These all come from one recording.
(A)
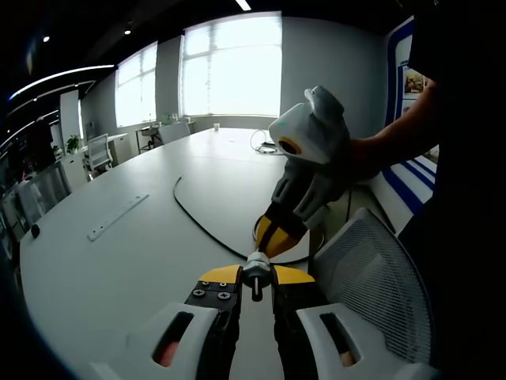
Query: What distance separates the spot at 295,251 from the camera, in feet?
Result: Around 1.2 ft.
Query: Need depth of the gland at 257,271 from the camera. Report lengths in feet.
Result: Around 0.3 ft.
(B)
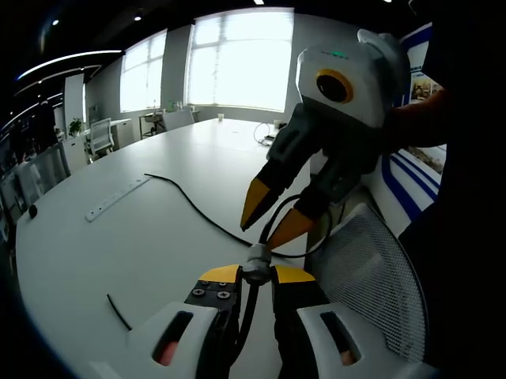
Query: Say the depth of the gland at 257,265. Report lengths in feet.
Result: 0.4 ft or so.
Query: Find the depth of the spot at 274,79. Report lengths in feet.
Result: Roughly 6.8 ft from the viewpoint.
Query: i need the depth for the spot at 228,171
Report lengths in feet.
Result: 2.1 ft, roughly.
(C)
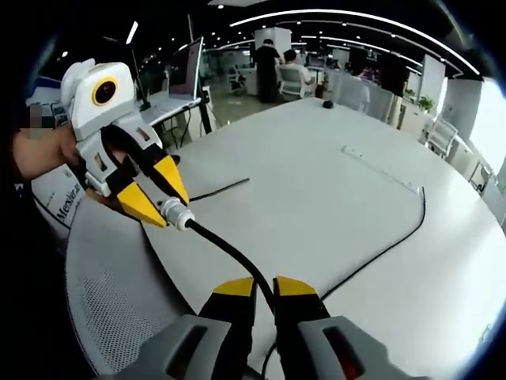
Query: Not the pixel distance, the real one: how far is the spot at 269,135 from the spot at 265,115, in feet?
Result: Looks like 0.7 ft.
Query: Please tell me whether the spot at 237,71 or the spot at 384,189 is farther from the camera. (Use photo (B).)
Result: The spot at 237,71 is further away.
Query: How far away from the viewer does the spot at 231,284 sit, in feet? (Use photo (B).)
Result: 0.3 ft, roughly.
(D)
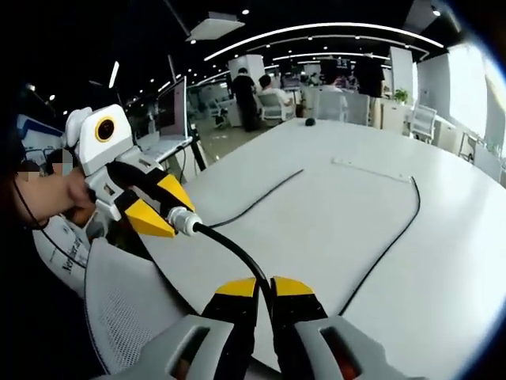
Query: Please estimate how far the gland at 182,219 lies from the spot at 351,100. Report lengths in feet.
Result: They're about 4.1 ft apart.
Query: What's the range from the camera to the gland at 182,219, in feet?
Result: Around 0.4 ft.
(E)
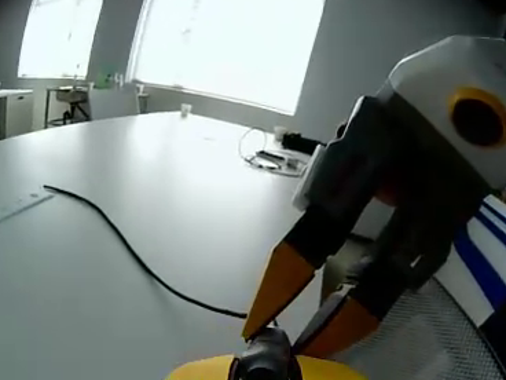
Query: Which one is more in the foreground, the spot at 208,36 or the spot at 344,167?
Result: The spot at 344,167, it seems.
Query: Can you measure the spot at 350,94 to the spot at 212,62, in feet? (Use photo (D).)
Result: Somewhere around 16.5 ft.
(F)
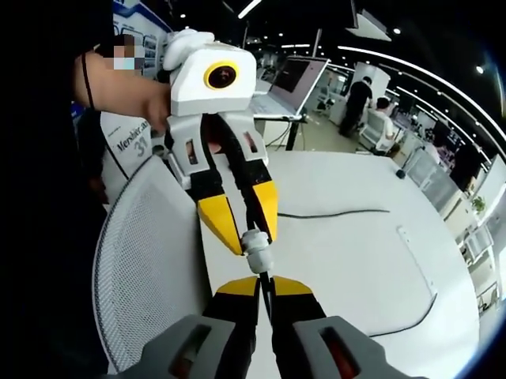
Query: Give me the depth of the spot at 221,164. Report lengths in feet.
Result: I'd estimate 1.7 ft.
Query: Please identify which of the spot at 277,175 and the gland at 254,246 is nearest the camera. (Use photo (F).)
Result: That's the gland at 254,246.
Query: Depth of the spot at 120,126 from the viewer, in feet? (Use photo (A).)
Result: 10.6 ft, roughly.
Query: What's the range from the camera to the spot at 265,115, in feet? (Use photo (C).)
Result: Estimated at 2.3 ft.
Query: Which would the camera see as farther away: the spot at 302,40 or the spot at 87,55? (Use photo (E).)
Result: The spot at 87,55, by depth.
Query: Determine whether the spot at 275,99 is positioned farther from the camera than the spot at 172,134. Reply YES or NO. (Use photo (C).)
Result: YES
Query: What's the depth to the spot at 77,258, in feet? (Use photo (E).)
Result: 1.2 ft, roughly.
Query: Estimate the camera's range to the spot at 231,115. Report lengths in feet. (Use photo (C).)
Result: That's 8.7 ft.
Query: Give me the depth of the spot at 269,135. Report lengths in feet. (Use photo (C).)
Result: Maybe 1.8 ft.
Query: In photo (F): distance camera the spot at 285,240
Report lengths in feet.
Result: Depth: 1.1 ft.
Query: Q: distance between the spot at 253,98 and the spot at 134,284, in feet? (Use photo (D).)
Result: That's roughly 11.7 ft.
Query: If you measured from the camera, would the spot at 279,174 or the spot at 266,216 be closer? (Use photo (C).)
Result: Going with the spot at 266,216.
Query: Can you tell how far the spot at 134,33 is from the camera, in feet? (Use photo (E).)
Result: It's 8.7 ft away.
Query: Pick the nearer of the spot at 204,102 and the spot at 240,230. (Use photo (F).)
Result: The spot at 204,102, it seems.
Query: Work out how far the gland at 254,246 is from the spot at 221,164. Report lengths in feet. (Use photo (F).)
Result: ~1.4 ft
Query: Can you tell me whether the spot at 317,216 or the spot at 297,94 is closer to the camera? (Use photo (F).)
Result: The spot at 317,216 is the nearer one.
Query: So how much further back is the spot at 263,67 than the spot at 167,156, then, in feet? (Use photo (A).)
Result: Close to 3.4 ft.
